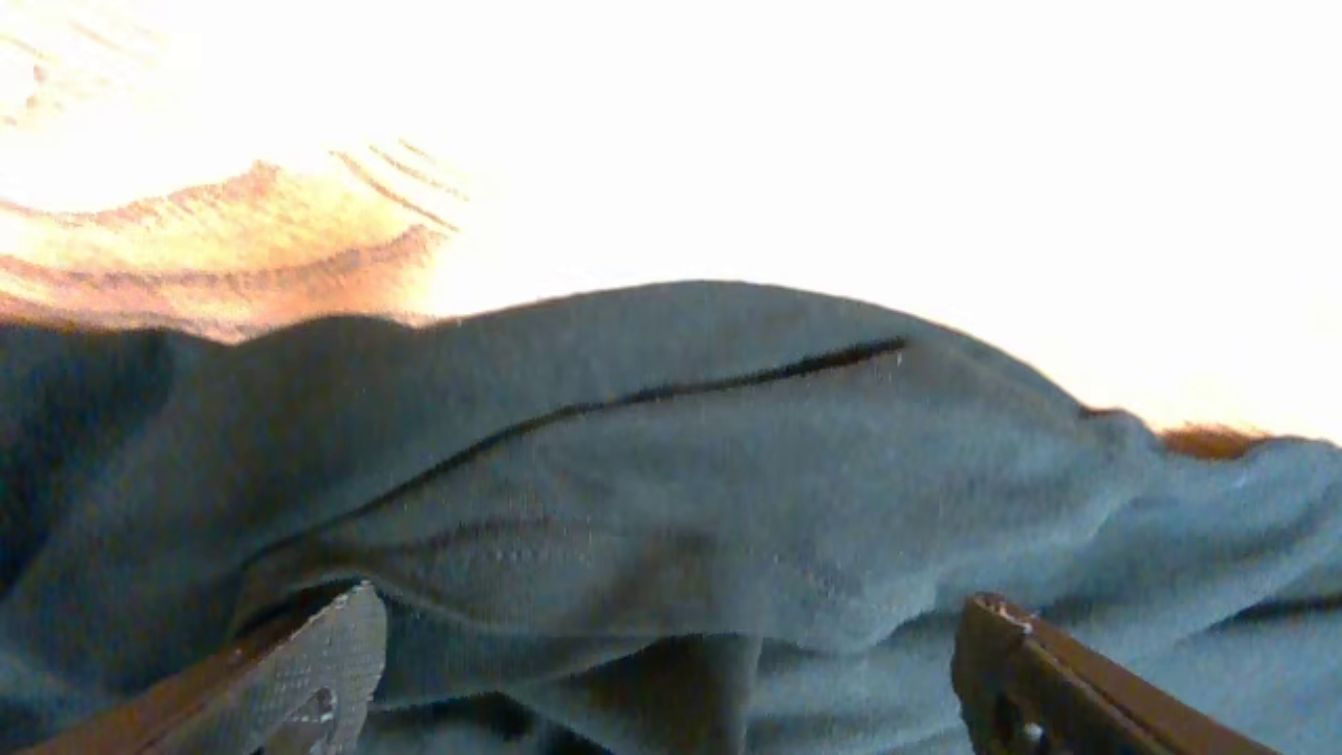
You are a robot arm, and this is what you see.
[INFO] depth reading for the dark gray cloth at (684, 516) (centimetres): 13.5
